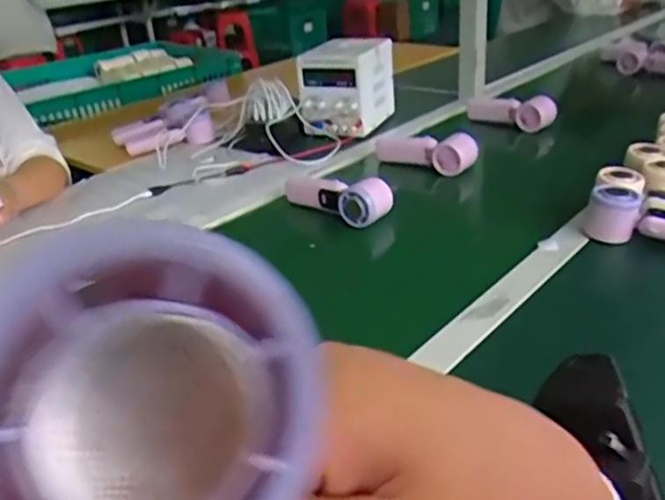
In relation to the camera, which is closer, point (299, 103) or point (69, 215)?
point (69, 215)

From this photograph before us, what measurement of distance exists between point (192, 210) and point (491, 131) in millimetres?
629

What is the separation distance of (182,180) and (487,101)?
0.587 m

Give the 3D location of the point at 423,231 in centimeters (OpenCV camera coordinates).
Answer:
(15.5, -3.1, 108.7)

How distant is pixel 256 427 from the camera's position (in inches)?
3.83

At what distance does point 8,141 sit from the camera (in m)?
1.026

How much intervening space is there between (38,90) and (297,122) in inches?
41.44

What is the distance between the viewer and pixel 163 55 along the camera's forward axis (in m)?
2.051

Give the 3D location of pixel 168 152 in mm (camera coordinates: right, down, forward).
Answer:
(-303, -180, 1178)

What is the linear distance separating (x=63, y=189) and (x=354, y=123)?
0.530 meters

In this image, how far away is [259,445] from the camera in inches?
3.84

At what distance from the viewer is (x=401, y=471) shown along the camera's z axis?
0.139 meters

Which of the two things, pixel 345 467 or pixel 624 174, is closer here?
pixel 345 467

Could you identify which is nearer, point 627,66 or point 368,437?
point 368,437

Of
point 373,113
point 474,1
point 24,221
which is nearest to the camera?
point 24,221

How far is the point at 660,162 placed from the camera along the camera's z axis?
82.6cm

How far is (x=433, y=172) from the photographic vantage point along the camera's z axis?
3.406 ft

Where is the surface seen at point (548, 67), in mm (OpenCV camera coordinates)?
(704, -595, 2078)

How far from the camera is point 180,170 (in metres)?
1.094

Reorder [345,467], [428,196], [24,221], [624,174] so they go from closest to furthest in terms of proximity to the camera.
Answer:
[345,467] < [624,174] < [24,221] < [428,196]

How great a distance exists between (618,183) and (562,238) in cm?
9.4

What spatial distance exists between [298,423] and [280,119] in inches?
42.49

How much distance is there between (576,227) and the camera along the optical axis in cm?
79.0
